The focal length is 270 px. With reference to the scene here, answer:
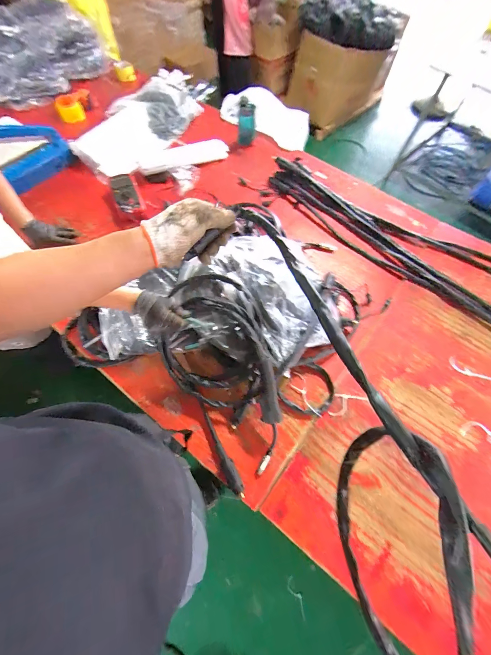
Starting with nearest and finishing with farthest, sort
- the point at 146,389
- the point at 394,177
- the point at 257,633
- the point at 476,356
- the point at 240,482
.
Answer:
the point at 240,482 → the point at 146,389 → the point at 476,356 → the point at 257,633 → the point at 394,177

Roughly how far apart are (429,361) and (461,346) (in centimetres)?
11.8

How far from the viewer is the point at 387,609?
1.877 feet

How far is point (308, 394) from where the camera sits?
2.479 ft

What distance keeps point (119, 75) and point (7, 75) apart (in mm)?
463

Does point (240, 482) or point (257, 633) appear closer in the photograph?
point (240, 482)

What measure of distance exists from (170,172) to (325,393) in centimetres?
99.5

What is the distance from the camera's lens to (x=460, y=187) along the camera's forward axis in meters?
2.14

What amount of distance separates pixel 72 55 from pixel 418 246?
1.79 m

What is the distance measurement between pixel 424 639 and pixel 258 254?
904mm

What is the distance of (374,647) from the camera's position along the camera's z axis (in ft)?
3.42

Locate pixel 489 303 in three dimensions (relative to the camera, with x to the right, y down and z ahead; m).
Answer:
(0.791, -0.079, 0.887)

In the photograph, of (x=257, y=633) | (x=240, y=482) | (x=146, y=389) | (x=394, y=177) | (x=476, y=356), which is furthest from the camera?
(x=394, y=177)

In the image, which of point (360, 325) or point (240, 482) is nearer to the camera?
point (240, 482)

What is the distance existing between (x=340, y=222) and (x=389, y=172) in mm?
1776

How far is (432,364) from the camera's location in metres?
0.80

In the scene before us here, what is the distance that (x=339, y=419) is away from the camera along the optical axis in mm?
726

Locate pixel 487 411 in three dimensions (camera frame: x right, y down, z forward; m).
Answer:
(0.655, 0.227, 0.740)

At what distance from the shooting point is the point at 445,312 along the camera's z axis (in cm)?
88.0

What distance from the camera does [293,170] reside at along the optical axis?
1.09 meters

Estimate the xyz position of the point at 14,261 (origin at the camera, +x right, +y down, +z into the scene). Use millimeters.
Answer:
(-282, -80, 334)

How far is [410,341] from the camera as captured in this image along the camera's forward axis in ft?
2.74

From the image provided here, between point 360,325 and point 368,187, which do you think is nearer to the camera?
point 360,325
